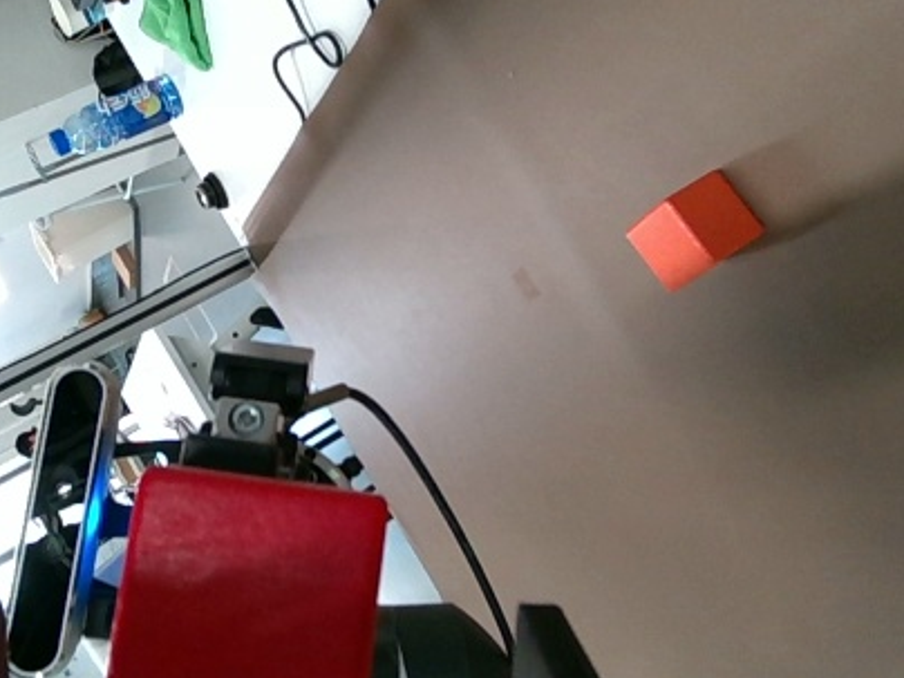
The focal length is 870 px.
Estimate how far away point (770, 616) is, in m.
0.696
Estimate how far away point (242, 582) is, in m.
0.176
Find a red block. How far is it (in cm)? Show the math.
Position in the image: (703, 224)
Endpoints: (645, 261), (741, 199)
Span in pixels = √((741 - 645)² + (261 - 199)²) = 114 px
True span ≈ 6.7 cm
Distance = focal length × true span / span in pixels = 870 × 6.7 / 114 = 51.1 cm
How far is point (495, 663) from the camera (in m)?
0.441
